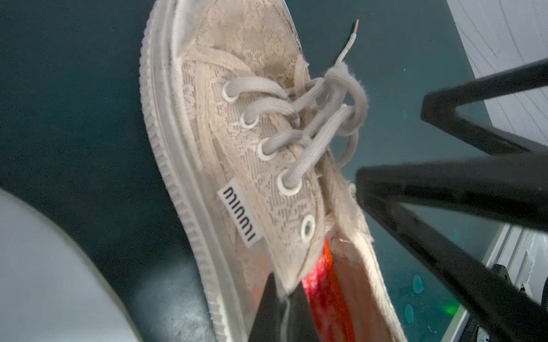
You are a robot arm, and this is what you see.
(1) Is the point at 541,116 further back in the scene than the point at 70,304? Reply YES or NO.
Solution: YES
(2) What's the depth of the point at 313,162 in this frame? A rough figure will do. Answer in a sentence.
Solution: The z-distance from the camera to the point at 313,162 is 101 mm.
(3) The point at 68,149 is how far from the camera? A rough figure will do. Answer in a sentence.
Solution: The estimated depth of the point at 68,149 from the camera is 124 mm.
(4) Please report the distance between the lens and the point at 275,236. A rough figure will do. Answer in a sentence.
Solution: The distance from the camera to the point at 275,236 comes out to 92 mm.
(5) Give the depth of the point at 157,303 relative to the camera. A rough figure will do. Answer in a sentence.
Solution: Looking through the camera, the point at 157,303 is about 136 mm away.
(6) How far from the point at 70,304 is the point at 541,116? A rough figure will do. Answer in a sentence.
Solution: The point at 541,116 and the point at 70,304 sit about 587 mm from each other.
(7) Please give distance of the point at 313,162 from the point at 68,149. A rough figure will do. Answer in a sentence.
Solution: distance from the point at 313,162 to the point at 68,149 is roughly 125 mm
